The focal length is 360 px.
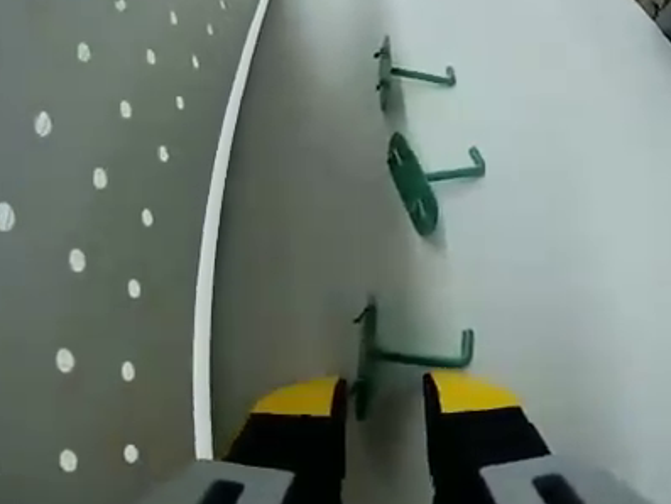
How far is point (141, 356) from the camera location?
3.92 inches

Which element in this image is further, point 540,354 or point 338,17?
point 338,17

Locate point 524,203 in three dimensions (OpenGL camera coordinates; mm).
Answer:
(84, 20, -143)

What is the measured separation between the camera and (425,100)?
17.0 cm

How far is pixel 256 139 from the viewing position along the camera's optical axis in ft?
0.578

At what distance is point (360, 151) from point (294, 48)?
0.096 metres

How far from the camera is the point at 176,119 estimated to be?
12.6 cm

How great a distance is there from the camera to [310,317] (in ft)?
0.462

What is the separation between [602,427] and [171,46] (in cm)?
23.4

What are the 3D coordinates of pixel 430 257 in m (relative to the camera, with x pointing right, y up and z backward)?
(0.038, -0.003, -0.142)

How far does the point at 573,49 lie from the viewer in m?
0.172

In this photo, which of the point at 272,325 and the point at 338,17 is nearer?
the point at 272,325

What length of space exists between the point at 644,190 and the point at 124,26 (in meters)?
0.241

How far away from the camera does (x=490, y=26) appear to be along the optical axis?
18.7 cm

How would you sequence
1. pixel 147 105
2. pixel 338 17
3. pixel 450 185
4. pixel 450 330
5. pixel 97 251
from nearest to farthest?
pixel 97 251, pixel 147 105, pixel 450 330, pixel 450 185, pixel 338 17

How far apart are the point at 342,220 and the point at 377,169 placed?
29mm

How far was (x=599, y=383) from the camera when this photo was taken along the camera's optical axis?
0.363 ft

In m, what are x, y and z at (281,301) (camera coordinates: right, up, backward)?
(-0.022, -0.020, -0.145)

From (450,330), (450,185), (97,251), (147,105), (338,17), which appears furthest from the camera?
(338,17)

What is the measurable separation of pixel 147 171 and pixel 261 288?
6.6cm

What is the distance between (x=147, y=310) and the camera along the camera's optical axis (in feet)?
0.350

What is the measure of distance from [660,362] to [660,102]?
6.84 inches

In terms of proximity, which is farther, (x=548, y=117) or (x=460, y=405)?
(x=548, y=117)
